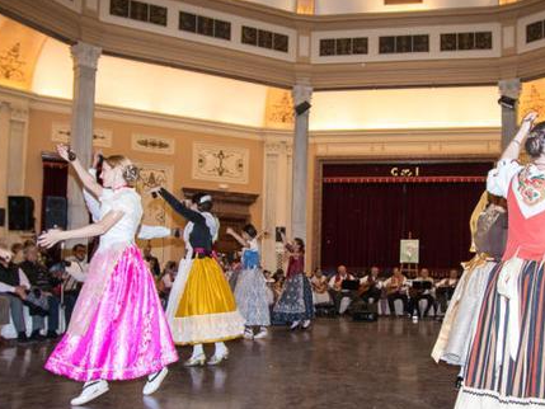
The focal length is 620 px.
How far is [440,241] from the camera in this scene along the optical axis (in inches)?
586

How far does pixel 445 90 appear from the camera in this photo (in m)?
14.5

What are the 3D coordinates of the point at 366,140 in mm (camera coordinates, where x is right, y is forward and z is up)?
(2343, 15195, 1577)

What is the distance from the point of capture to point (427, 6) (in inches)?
502

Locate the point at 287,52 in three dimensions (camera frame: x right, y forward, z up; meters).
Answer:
(0.35, 12.84, 3.10)

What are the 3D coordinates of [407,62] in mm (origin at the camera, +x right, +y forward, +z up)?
(2723, 12352, 2841)

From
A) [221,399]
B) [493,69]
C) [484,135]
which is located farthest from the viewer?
[484,135]

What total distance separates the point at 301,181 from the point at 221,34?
128 inches

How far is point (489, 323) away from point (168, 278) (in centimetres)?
718

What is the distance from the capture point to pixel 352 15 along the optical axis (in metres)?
12.6

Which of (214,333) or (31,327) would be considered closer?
(214,333)

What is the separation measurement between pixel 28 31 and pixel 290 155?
6154mm

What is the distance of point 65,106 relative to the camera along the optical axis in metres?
13.1

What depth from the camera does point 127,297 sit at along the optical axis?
12.3 ft

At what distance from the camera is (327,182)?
15466 millimetres

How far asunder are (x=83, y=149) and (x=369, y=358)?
6.70 metres

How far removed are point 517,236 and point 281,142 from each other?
12.9 m

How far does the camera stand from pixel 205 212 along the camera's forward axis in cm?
543

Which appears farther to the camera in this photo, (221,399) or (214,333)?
(214,333)

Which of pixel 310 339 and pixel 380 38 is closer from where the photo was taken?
pixel 310 339

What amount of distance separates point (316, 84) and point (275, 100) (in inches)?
112

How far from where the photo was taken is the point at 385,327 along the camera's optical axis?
382 inches

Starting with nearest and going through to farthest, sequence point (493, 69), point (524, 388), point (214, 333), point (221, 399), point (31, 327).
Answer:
point (524, 388), point (221, 399), point (214, 333), point (31, 327), point (493, 69)
